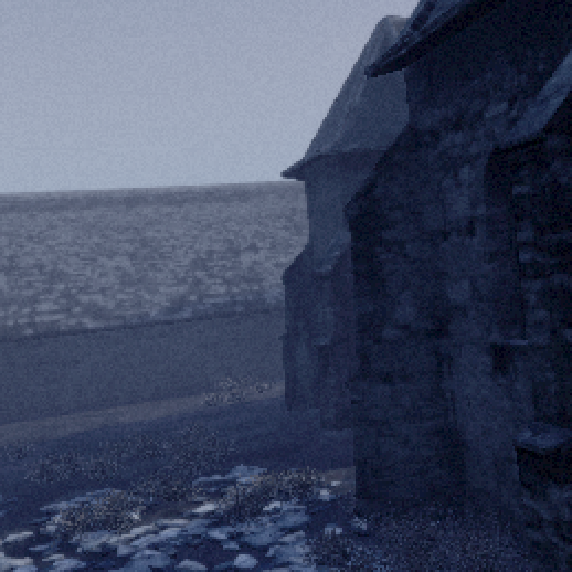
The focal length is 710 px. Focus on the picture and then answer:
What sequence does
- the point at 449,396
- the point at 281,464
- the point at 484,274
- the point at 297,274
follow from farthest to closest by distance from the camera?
the point at 297,274, the point at 281,464, the point at 449,396, the point at 484,274

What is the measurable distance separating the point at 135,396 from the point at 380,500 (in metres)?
18.3

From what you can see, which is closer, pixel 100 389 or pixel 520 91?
pixel 520 91

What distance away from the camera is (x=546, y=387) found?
6.70 m

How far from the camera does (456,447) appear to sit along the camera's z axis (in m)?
10.9

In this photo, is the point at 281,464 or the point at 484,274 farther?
the point at 281,464

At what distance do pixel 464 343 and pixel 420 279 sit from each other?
125cm

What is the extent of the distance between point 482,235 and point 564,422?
369 cm

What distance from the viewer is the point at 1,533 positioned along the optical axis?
13495 millimetres

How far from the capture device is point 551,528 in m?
6.50

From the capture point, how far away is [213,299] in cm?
2959

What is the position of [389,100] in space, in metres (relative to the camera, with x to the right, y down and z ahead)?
(2.97, -5.28, 19.30)

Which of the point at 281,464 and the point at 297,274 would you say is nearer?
the point at 281,464

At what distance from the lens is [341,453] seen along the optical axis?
16192 millimetres

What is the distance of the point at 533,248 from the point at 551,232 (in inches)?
12.2

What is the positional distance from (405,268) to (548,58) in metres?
4.17

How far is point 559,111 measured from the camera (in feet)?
21.0

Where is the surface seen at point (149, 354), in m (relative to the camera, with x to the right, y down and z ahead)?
(-5.19, 2.49, 28.37)

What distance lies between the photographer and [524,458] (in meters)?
6.73

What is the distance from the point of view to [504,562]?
8824 millimetres

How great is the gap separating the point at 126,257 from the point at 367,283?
70.0 feet

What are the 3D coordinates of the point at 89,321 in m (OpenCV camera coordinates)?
(-7.35, 1.18, 27.83)

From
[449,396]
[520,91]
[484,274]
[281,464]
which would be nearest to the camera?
[520,91]
